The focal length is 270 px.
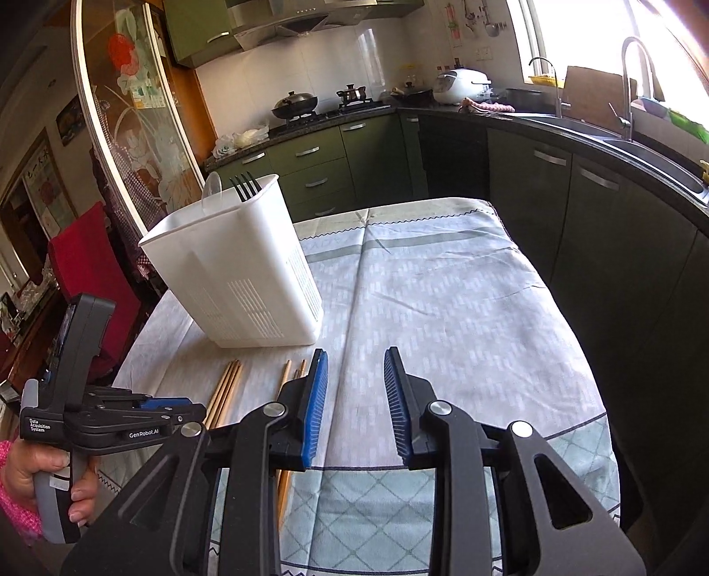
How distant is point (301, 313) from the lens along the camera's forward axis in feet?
0.79

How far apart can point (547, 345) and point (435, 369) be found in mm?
109

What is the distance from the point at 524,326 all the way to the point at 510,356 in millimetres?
38

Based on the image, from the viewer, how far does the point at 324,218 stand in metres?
0.49

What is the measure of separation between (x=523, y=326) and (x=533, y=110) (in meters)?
1.28

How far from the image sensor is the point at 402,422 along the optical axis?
0.08m

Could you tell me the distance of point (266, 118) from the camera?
1.73 metres

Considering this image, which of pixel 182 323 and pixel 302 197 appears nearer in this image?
pixel 182 323

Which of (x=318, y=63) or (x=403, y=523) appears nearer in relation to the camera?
(x=403, y=523)

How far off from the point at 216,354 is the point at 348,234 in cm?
26.0

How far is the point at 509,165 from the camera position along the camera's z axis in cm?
75.0

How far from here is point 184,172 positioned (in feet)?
3.87

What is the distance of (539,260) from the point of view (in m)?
0.78

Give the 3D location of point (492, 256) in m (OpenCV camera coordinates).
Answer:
(0.171, -0.044, 0.300)

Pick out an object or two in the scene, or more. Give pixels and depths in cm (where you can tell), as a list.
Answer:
- clothed worktop (443,301): 27.1 cm
- clear spoon (211,191)
- white slotted utensil holder (239,270): 20.3 cm
- black fork (249,184): 21.5 cm

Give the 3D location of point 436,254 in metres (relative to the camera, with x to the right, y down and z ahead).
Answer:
(0.107, -0.048, 0.333)

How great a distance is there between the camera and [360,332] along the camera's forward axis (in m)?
0.27

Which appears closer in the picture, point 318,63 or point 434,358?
point 434,358
